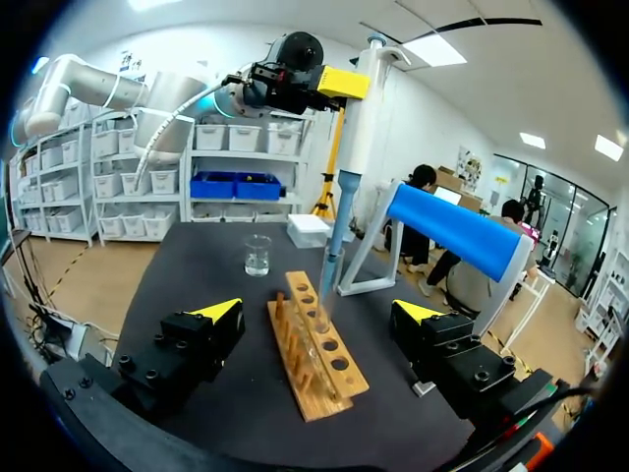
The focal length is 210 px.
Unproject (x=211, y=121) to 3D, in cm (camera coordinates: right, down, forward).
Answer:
(-110.5, -111.8, 172.7)

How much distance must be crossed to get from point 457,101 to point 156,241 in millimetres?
4948

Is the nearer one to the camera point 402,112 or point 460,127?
point 402,112

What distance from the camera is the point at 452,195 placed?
1857 millimetres

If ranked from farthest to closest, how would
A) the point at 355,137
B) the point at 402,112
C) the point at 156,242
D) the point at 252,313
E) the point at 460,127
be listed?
1. the point at 460,127
2. the point at 402,112
3. the point at 156,242
4. the point at 252,313
5. the point at 355,137

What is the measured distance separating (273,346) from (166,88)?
0.438 meters

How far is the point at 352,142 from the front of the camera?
15.8 cm

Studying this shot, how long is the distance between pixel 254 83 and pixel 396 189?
0.317m

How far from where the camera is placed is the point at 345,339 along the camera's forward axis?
338 millimetres

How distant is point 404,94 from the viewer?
97.20 inches

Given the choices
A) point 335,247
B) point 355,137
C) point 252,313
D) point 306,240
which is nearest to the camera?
point 355,137

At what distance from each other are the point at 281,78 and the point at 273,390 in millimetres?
387

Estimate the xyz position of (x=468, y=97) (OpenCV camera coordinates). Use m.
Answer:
(2.513, -2.217, 2.264)

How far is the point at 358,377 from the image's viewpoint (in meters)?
0.188

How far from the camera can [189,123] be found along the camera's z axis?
24.7 cm

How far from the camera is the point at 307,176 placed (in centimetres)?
201.2

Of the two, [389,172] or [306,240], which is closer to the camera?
[306,240]

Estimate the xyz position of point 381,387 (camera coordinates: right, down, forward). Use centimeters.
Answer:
(9.8, 24.6, 24.2)

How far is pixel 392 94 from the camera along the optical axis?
2.416 meters

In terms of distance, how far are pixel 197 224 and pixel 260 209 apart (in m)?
1.654

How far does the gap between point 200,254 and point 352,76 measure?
1.789 ft

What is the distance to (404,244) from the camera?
173.8 centimetres

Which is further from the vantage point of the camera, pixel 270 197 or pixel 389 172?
pixel 389 172
